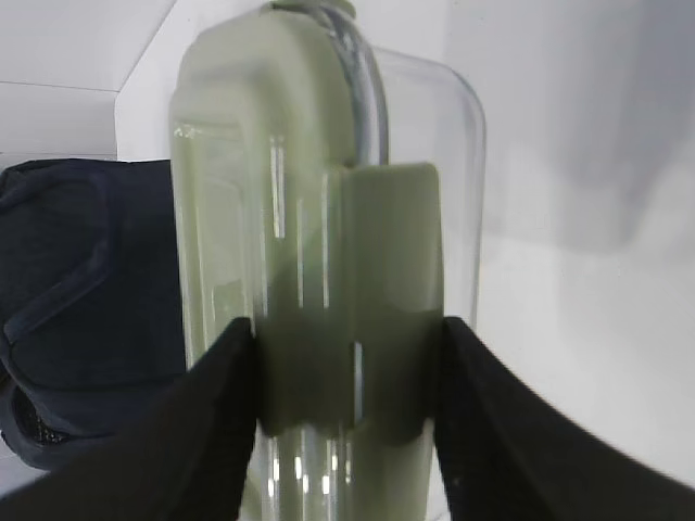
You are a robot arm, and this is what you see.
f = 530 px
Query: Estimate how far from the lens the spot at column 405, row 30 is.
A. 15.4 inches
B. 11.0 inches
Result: B
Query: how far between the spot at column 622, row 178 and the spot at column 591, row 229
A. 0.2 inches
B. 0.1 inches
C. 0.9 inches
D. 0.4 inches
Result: C
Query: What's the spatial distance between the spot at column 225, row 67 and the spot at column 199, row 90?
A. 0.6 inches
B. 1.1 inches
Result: A
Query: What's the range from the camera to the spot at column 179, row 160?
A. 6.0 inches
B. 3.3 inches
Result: A
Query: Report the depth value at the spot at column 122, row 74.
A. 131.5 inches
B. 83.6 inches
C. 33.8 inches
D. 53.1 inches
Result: C
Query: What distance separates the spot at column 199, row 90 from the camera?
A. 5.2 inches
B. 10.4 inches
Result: A
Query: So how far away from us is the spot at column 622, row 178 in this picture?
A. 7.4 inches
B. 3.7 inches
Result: A
